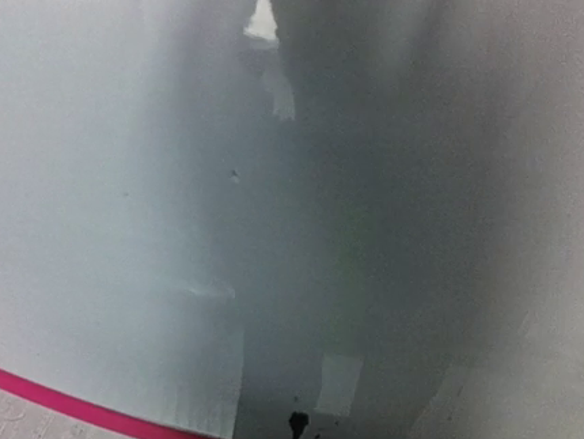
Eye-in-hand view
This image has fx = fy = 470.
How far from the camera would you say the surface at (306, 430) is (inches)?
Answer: I'd estimate 3.9 in.
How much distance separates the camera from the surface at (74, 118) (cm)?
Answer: Depth: 9.4 cm.
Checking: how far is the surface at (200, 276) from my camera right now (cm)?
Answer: The surface at (200, 276) sits about 9.7 cm away.
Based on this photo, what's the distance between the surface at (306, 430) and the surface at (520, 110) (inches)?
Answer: Estimated: 3.3 in.
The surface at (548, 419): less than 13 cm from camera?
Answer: yes
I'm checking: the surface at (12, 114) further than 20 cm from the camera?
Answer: no
